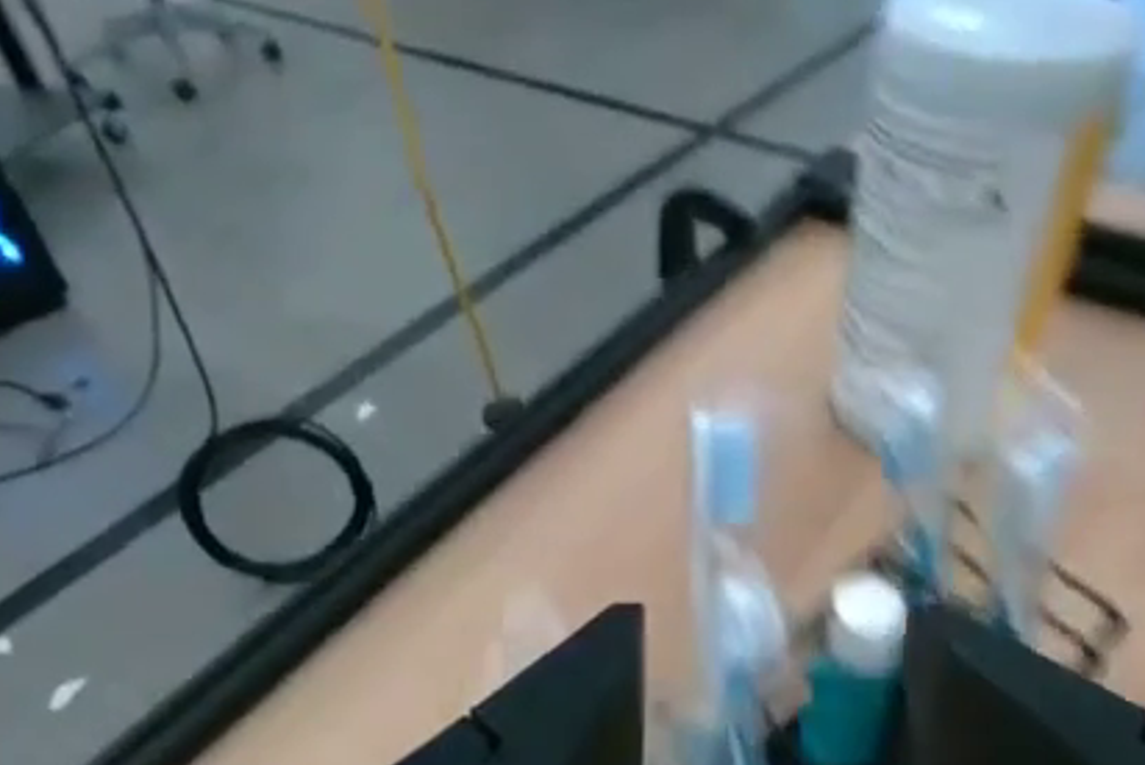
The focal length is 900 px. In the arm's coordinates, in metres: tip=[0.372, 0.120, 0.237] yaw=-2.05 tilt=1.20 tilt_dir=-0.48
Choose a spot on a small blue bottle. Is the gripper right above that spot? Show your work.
Small blue bottle: pixel (843, 719)
Going straight down, the gripper lands: below the picture
Error right in the picture ≈ 0.044 m
Error up in the picture ≈ 0.110 m
Picture right, in the arm's axes = (cos(yaw), sin(yaw)) = (cos(-2.05), sin(-2.05)) = (-0.461, -0.887)
Picture up, in the arm's axes = (-sin(yaw), cos(yaw)) = (0.887, -0.461)
Move = error right × picture right + error up × picture up = 0.044 × (-0.461, -0.887) + 0.110 × (0.887, -0.461) = (0.077, -0.090) m
New position = tip + move = (0.372, 0.120) + (0.077, -0.090) = (0.449, 0.030) m
Length of the move = √(0.077² + (-0.090)²) = 0.118 m
Lined up (within 0.02 m)? 0.118 ≥ 0.02, so no
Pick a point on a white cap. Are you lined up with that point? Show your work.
White cap: pixel (868, 610)
Going straight down, the gripper lands: below the picture
Error right in the picture ≈ 0.047 m
Error up in the picture ≈ 0.117 m
Picture right, in the arm's axes = (cos(yaw), sin(yaw)) = (cos(-2.05), sin(-2.05)) = (-0.461, -0.887)
Picture up, in the arm's axes = (-sin(yaw), cos(yaw)) = (0.887, -0.461)
Move = error right × picture right + error up × picture up = 0.047 × (-0.461, -0.887) + 0.117 × (0.887, -0.461) = (0.082, -0.096) m
New position = tip + move = (0.372, 0.120) + (0.082, -0.096) = (0.454, 0.024) m
Length of the move = √(0.082² + (-0.096)²) = 0.126 m
Lined up (within 0.02 m)? 0.126 ≥ 0.02, so no
